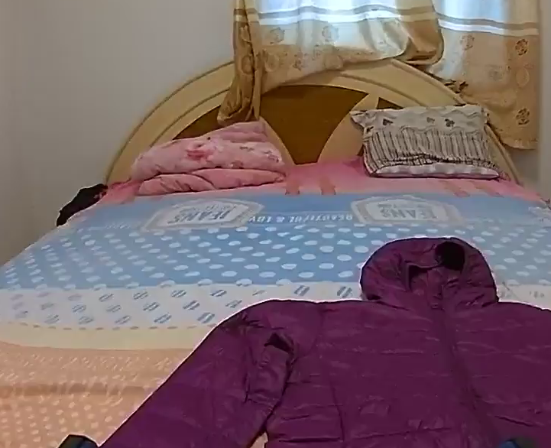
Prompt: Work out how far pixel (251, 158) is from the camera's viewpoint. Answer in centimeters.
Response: 171.5 cm

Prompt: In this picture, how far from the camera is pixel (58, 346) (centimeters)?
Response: 66.7 cm

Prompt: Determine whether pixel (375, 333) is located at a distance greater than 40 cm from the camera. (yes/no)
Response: Yes

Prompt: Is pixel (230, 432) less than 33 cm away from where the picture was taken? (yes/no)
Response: No

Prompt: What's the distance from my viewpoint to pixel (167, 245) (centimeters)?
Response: 111.1 cm

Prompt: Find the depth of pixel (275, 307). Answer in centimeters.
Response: 68.1 cm

